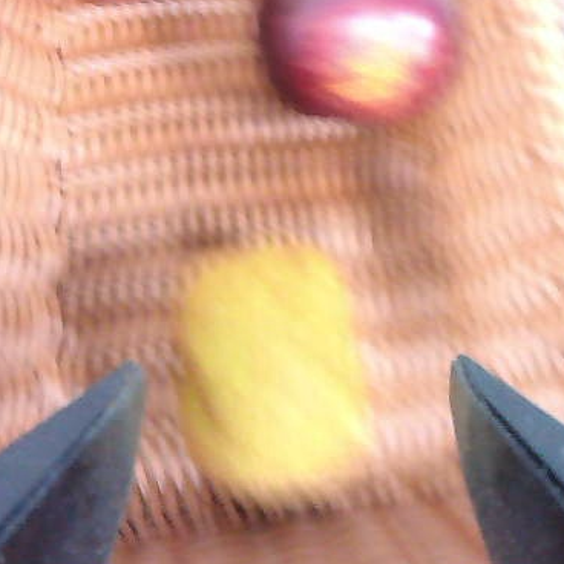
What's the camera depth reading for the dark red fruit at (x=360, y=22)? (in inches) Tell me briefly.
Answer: It's 8.0 in away.
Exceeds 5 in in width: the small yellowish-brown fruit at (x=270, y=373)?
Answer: no
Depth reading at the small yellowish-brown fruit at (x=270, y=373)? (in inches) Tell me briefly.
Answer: About 7.0 in.
